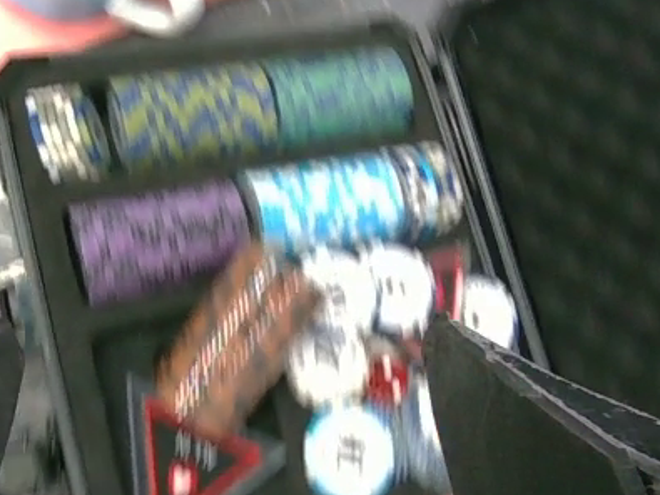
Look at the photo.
Question: depth check: point (373,183) vs point (81,127), which is farther
Reply in plain English.
Answer: It would be point (373,183).

Question: Given point (151,432) and point (323,84), return the one farther from the camera. Reply in plain English.
Answer: Point (323,84) is the farther one.

Question: From this vantage point, how far off is point (182,221)? Reply in plain English.
Answer: Approximately 11.1 in.

Question: What's the z-distance of point (254,204) from the camera? Reply in plain English.
Answer: Depth: 11.7 in.

Question: Tell me the distance from the viewpoint to point (321,313). Reply in plain English.
Answer: I'd say 12.0 in.

